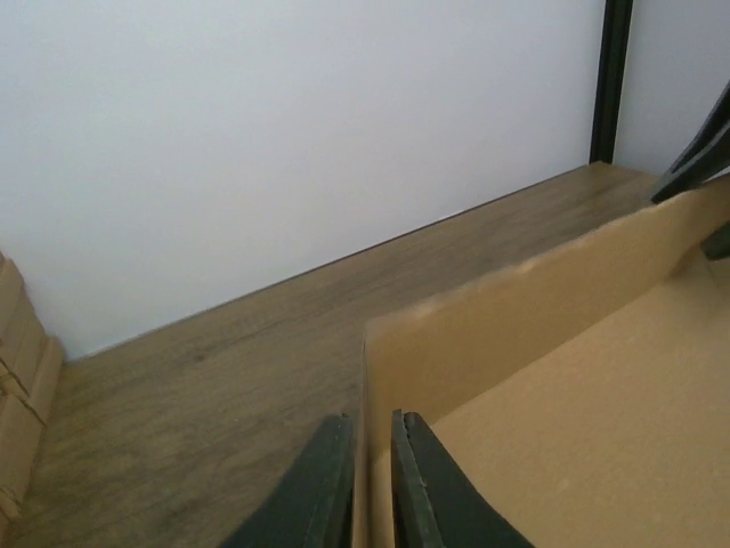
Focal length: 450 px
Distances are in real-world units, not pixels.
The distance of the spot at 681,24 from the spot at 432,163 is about 41.2 cm.
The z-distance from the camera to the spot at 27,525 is 35.1 cm.
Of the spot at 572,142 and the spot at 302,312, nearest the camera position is the spot at 302,312.
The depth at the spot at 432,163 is 69.2 cm.
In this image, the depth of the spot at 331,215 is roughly 64.9 cm.
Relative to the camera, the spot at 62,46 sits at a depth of 44.0 cm.
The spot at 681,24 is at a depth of 64.9 cm.
